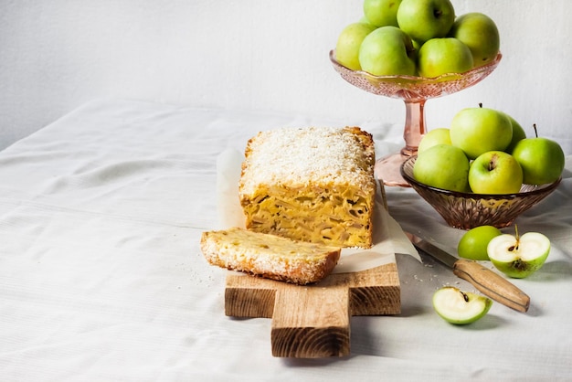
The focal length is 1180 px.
- camera to the knife near (477, 276) distance pls
I need it in m. A rough figure will do.
- 1.1m
- Can you tell me which is farther away, the glass footed bowl near (412, 105) or pixel (465, 162)?
- the glass footed bowl near (412, 105)
- For this image, determine the depth of the dark glass bowl near (476, 203). I need it in m. A rough figure will do.
- 1.2m
- Can you tell how far the pile of green apples near (486, 154) is from the camera, in m? A rough figure will do.
- 1.2m
- Quick one: pixel (58, 192) or pixel (290, 63), which is farther out from the camera?
- pixel (290, 63)
- Let me know the depth of pixel (430, 175). I need it in m. A rough figure will do.
- 1.2m
- Could you work out the distance between the knife near (477, 276) and the glass footed bowl near (412, 105), in m? A rough figure will do.
- 0.4m
